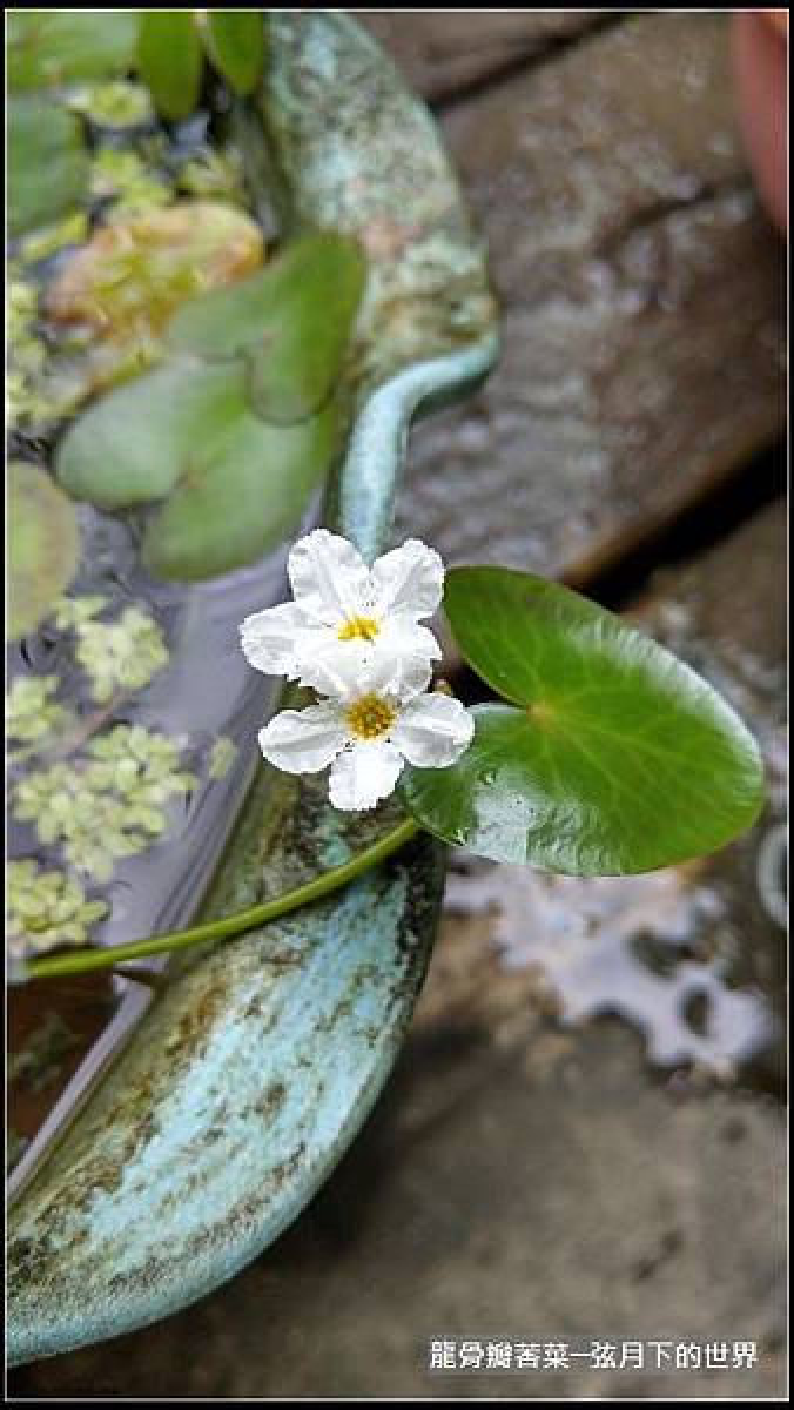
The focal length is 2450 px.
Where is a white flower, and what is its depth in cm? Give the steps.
Location: (369, 736)
Opposite edges: (264, 753), (470, 720)
Size in the image = √((470 - 264)² + (753 - 720)²) = 209 px
Actual size ≈ 1.3 cm
Depth = focal length × actual size / size in the image = 2450 × 1.3 / 209 = 15.2 cm
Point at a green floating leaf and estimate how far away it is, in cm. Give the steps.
Location: (583, 739)
Opposite edges: (447, 612), (724, 842)
Size in the image = √((724 - 447)² + (842 - 612)²) = 360 px
Actual size ≈ 2.5 cm
Depth = focal length × actual size / size in the image = 2450 × 2.5 / 360 = 17.0 cm
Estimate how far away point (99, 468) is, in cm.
20.4
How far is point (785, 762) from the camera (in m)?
0.215
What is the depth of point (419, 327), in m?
0.203
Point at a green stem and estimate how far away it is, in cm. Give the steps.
Location: (226, 922)
Opposite edges: (29, 978), (414, 833)
Size in the image = √((414 - 29)² + (978 - 833)²) = 411 px
Actual size ≈ 2.9 cm
Depth = focal length × actual size / size in the image = 2450 × 2.9 / 411 = 17.3 cm
